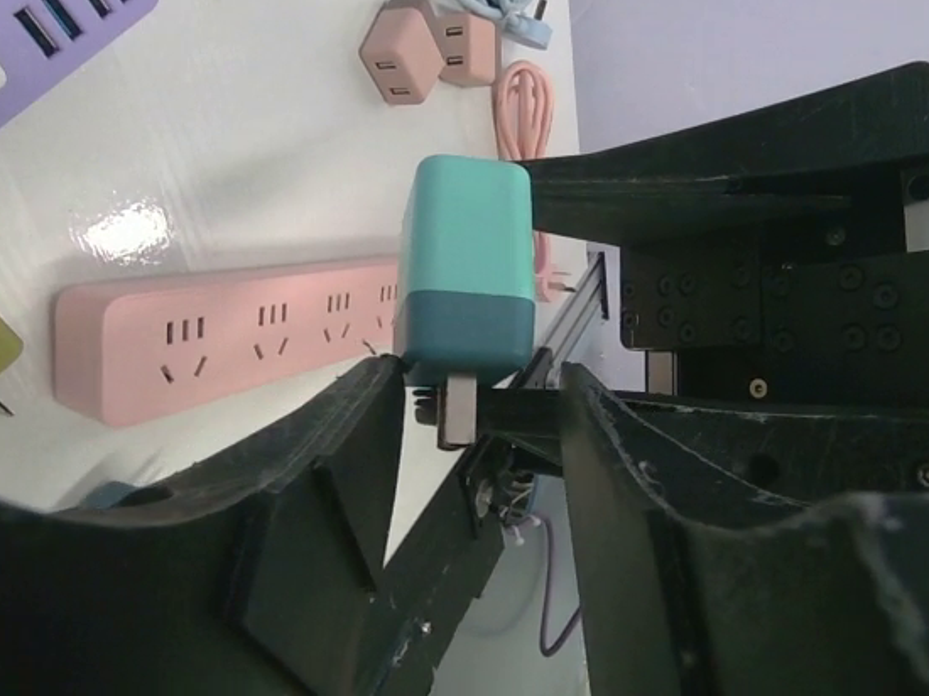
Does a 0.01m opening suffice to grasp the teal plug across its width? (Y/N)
N.

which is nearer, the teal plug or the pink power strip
teal plug

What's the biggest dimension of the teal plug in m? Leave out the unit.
0.061

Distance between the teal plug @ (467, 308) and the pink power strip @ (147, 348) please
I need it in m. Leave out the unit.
0.137

